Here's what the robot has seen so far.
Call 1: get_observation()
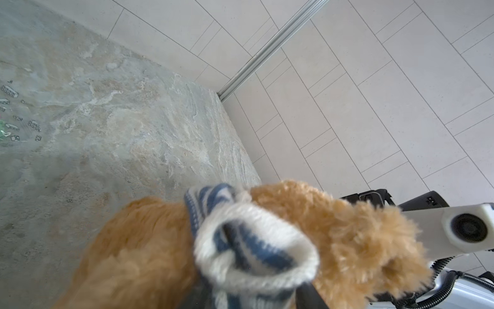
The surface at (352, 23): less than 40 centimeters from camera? no
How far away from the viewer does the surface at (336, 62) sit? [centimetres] around 75.1 centimeters
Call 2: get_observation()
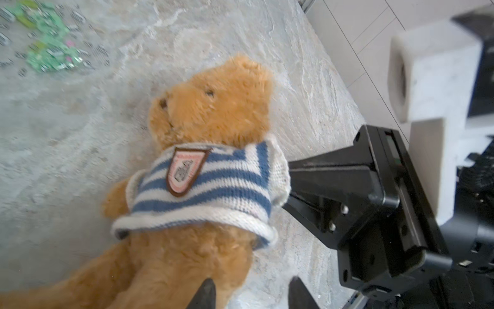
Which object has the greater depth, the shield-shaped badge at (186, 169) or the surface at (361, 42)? the surface at (361, 42)
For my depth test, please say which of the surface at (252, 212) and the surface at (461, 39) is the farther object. the surface at (252, 212)
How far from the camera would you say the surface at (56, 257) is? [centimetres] around 18.4 centimeters
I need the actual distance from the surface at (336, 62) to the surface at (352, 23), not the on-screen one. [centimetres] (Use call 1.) around 12.1 centimeters
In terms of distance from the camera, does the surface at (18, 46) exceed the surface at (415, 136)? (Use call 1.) no
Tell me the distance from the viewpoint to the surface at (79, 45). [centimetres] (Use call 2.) around 27.5 centimeters
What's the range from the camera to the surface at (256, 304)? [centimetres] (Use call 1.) around 8.2 centimeters
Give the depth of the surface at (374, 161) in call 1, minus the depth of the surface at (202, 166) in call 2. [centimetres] 53.8 centimeters
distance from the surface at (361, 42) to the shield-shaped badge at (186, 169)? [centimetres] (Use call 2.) around 71.6 centimeters
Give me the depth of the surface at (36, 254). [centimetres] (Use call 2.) around 17.9 centimeters
